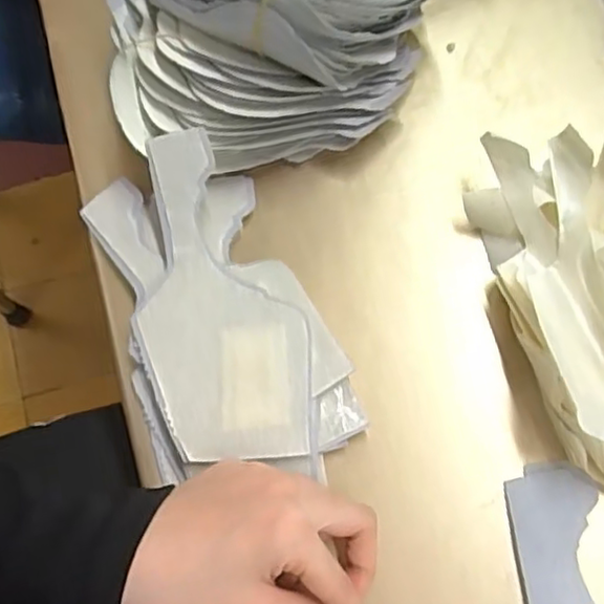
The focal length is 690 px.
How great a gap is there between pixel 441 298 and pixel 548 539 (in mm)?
144

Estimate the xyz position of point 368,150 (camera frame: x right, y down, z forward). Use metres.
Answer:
(0.041, -0.090, 0.424)

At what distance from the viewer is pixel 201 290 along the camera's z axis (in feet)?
1.264

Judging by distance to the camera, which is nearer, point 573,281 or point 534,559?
point 534,559

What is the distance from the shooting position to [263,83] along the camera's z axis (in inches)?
15.74

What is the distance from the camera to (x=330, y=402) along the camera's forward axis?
360mm

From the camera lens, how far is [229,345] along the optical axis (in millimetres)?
373

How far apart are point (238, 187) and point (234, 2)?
0.097m

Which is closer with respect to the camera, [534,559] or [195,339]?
[534,559]

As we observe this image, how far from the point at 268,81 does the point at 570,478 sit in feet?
0.889

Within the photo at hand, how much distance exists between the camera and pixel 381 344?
38.2cm

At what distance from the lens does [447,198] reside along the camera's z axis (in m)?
0.406

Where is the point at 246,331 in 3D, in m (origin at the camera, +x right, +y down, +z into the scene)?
(-0.029, 0.017, 0.374)

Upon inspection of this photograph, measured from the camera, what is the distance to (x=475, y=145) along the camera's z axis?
0.411 m

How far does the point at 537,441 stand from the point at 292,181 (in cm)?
20.8

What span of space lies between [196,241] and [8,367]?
0.898 meters

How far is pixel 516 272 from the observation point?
0.369m

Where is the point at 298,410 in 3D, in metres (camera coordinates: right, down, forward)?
(-0.001, 0.057, 0.352)

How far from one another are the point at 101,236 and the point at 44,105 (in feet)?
1.123

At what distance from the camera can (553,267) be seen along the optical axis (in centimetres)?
36.9
